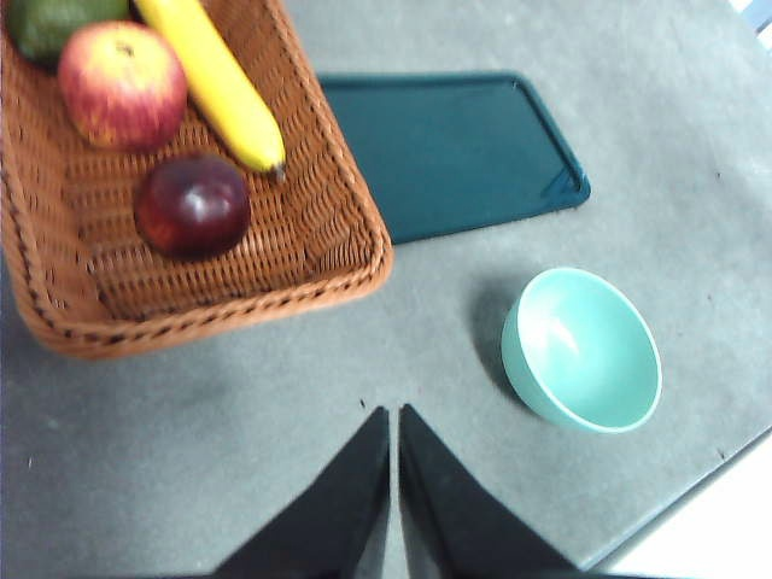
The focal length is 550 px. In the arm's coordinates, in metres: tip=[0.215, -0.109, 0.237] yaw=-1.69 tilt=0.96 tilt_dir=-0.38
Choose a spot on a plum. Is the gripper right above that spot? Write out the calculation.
Plum: pixel (192, 205)
Where the gripper would land: (259, 546)
Error right in the picture ~ -0.066 m
Error up in the picture ~ 0.153 m
Picture right, in the arm's axes = (cos(yaw), sin(yaw)) = (cos(-1.69), sin(-1.69)) = (-0.119, -0.993)
Picture up, in the arm's axes = (-sin(yaw), cos(yaw)) = (0.993, -0.119)
Move = error right * picture right + error up * picture up = -0.066 * (-0.119, -0.993) + 0.153 * (0.993, -0.119) = (0.160, 0.047) m
Goal = tip + move = (0.215, -0.109) + (0.160, 0.047) = (0.375, -0.062) m
Distance to move = sqrt(0.160**2 + 0.047**2) = 0.167 m
Lined up (within 0.02 m)? 0.167 >= 0.02, so no
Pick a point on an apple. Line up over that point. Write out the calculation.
Apple: pixel (123, 82)
Where the gripper would land: (259, 546)
Error right in the picture ~ -0.114 m
Error up in the picture ~ 0.217 m
Picture right, in the arm's axes = (cos(yaw), sin(yaw)) = (cos(-1.69), sin(-1.69)) = (-0.119, -0.993)
Picture up, in the arm's axes = (-sin(yaw), cos(yaw)) = (0.993, -0.119)
Move = error right * picture right + error up * picture up = -0.114 * (-0.119, -0.993) + 0.217 * (0.993, -0.119) = (0.229, 0.087) m
Goal = tip + move = (0.215, -0.109) + (0.229, 0.087) = (0.444, -0.022) m
Distance to move = sqrt(0.229**2 + 0.087**2) = 0.245 m
Lined up before the move (within 0.02 m)? 0.245 >= 0.02, so no
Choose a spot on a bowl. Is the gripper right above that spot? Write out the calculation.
Bowl: pixel (584, 350)
Where the gripper would land: (259, 546)
Error right in the picture ~ 0.240 m
Error up in the picture ~ 0.152 m
Picture right, in the arm's axes = (cos(yaw), sin(yaw)) = (cos(-1.69), sin(-1.69)) = (-0.119, -0.993)
Picture up, in the arm's axes = (-sin(yaw), cos(yaw)) = (0.993, -0.119)
Move = error right * picture right + error up * picture up = 0.240 * (-0.119, -0.993) + 0.152 * (0.993, -0.119) = (0.122, -0.256) m
Goal = tip + move = (0.215, -0.109) + (0.122, -0.256) = (0.337, -0.365) m
Distance to move = sqrt(0.122**2 + (-0.256)**2) = 0.284 m
Lined up (within 0.02 m)? 0.284 >= 0.02, so no
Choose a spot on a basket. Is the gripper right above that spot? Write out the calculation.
Basket: pixel (350, 258)
Where the gripper would land: (259, 546)
Error right in the picture ~ 0.028 m
Error up in the picture ~ 0.158 m
Picture right, in the arm's axes = (cos(yaw), sin(yaw)) = (cos(-1.69), sin(-1.69)) = (-0.119, -0.993)
Picture up, in the arm's axes = (-sin(yaw), cos(yaw)) = (0.993, -0.119)
Move = error right * picture right + error up * picture up = 0.028 * (-0.119, -0.993) + 0.158 * (0.993, -0.119) = (0.154, -0.047) m
Goal = tip + move = (0.215, -0.109) + (0.154, -0.047) = (0.369, -0.156) m
Distance to move = sqrt(0.154**2 + (-0.047)**2) = 0.161 m
Lined up (within 0.02 m)? 0.161 >= 0.02, so no
